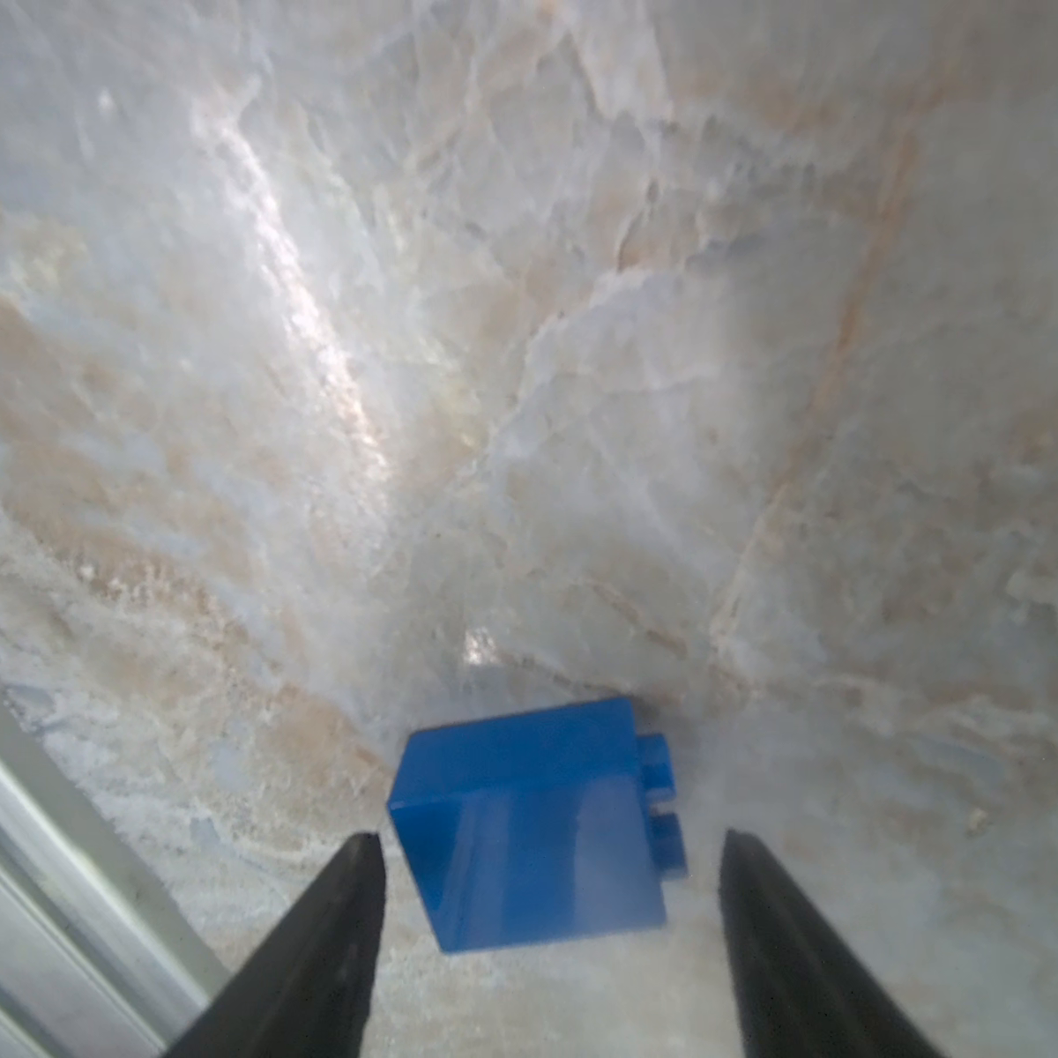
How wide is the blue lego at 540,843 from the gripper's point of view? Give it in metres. 0.039
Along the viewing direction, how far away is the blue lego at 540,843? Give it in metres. 0.091
